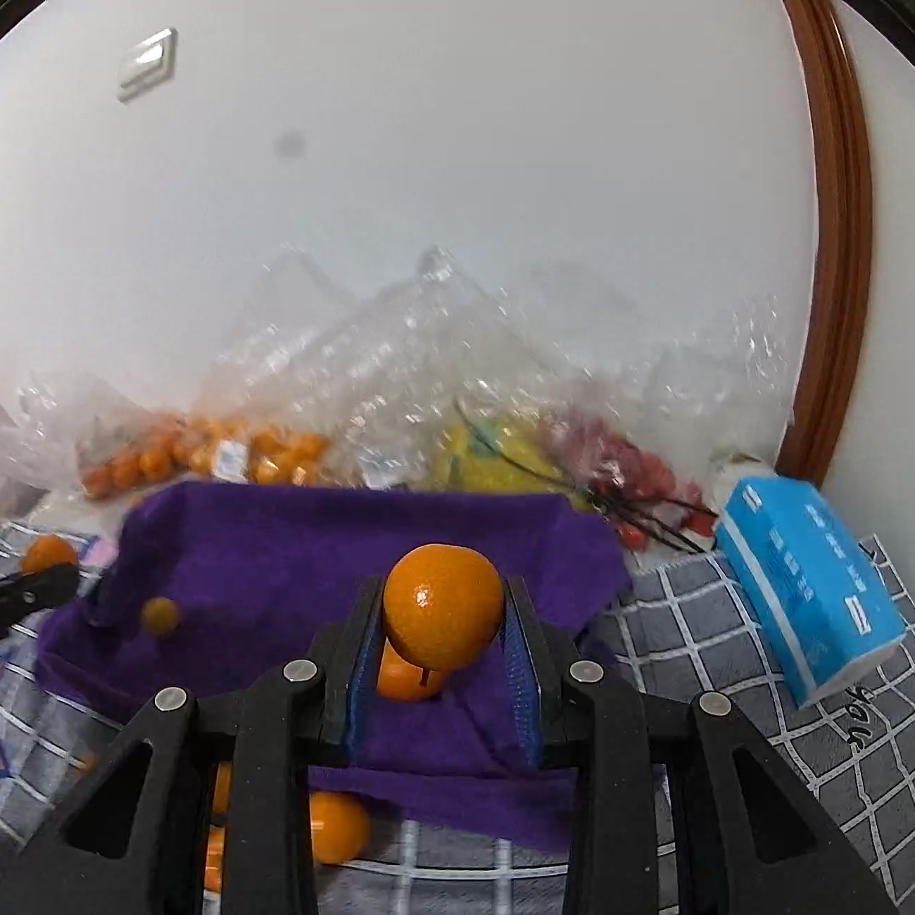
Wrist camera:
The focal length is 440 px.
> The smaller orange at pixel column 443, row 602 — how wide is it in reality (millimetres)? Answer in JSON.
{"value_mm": 30}
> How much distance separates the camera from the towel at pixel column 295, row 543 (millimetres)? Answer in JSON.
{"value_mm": 315}
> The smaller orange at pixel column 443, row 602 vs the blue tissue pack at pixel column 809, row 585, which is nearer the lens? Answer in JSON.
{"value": "smaller orange"}
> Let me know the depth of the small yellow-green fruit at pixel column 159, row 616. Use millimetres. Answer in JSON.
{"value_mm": 225}
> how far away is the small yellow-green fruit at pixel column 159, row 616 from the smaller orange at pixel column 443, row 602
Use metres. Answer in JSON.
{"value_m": 0.229}
